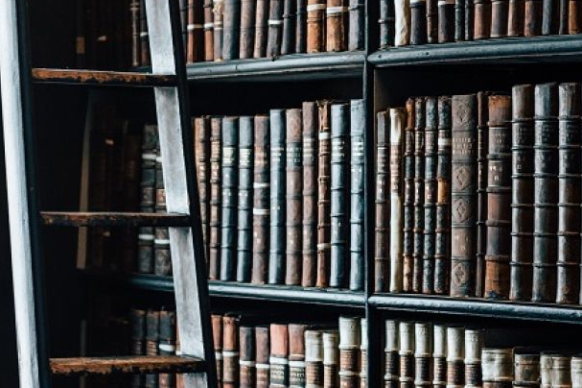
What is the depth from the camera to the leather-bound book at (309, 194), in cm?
260.7
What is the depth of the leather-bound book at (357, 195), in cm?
253.5
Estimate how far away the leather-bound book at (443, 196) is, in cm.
241.0
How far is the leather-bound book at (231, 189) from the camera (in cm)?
274.4
